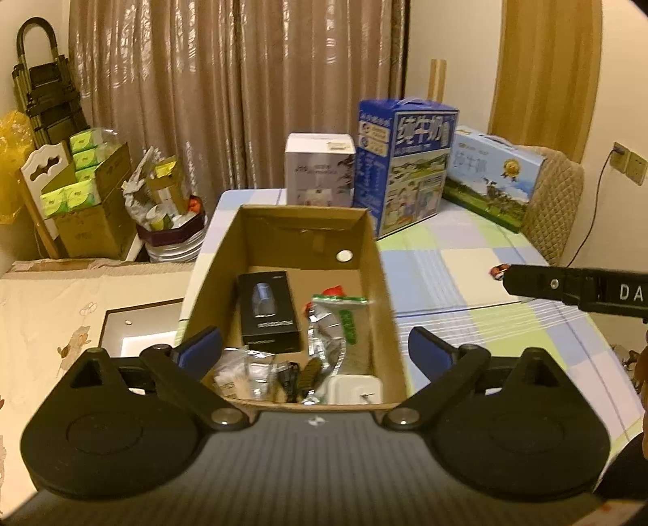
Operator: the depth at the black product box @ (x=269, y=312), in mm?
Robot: about 417 mm
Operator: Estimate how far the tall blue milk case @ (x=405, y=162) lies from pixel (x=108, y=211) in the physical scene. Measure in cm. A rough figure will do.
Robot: about 103 cm
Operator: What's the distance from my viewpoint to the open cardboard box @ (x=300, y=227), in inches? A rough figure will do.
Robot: about 20 in
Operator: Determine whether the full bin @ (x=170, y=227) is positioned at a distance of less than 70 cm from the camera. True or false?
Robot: false
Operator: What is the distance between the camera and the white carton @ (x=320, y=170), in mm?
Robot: about 580 mm
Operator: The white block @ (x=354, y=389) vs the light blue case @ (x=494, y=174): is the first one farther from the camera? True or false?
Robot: false
